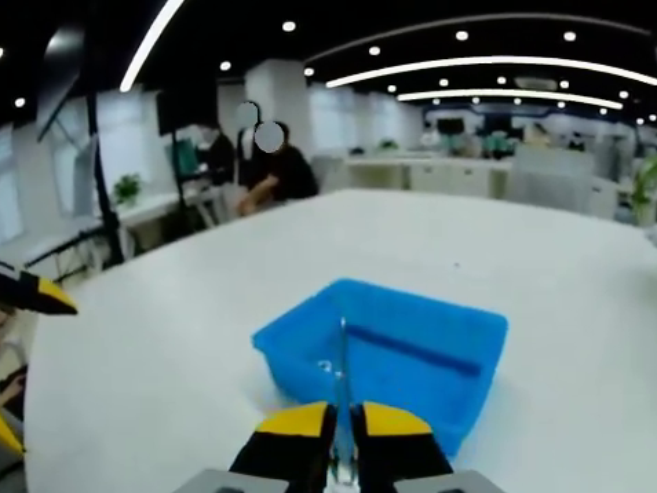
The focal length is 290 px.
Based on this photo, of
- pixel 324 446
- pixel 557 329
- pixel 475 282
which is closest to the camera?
pixel 324 446

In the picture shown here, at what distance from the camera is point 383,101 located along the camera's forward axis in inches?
184.82

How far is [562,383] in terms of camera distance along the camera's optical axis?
0.555ft

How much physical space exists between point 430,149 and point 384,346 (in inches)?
167.83

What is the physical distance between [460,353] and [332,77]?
5.035 meters

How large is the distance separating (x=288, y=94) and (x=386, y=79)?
2164mm

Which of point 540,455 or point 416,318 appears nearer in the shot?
point 540,455

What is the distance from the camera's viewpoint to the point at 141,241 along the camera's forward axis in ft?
6.837

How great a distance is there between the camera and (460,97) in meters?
4.083

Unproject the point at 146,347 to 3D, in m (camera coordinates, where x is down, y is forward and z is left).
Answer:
(0.120, 0.291, 0.224)

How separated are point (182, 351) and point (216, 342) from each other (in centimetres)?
4.3

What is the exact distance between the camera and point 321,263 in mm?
478

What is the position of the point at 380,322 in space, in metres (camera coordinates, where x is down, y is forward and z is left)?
(0.074, 0.271, -0.050)

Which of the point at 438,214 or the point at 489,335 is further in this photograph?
the point at 438,214

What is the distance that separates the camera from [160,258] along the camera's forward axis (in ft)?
2.025

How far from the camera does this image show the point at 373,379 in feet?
0.743

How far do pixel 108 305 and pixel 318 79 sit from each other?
490.8 centimetres

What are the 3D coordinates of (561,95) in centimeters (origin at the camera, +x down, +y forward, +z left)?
(-232.4, 285.7, -341.1)

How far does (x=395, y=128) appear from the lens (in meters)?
4.786

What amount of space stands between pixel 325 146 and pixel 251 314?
15.134 feet

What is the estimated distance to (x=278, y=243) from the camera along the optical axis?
60.6cm

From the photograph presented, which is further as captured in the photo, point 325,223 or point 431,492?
point 325,223

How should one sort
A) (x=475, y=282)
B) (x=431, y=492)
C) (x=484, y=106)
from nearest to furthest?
(x=431, y=492), (x=475, y=282), (x=484, y=106)
